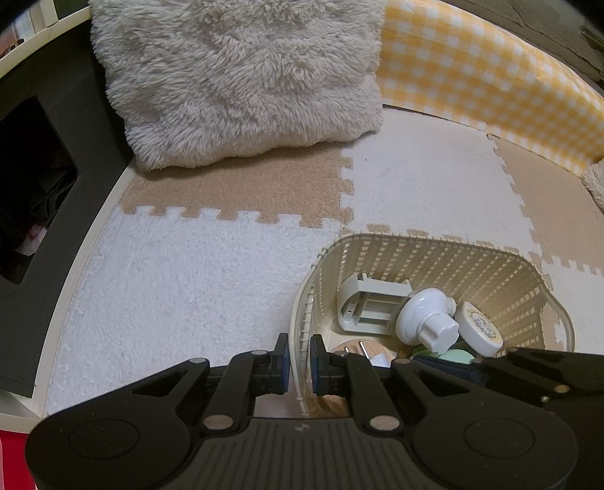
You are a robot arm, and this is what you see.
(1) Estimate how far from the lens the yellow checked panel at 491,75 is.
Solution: Close to 11.7 in.
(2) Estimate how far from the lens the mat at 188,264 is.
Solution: Close to 10.9 in.
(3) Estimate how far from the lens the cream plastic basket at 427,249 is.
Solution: Close to 7.4 in.
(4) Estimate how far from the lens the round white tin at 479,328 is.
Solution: Close to 7.9 in.
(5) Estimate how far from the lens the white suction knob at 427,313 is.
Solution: Close to 7.7 in.
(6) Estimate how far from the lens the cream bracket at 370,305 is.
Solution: Close to 8.8 in.
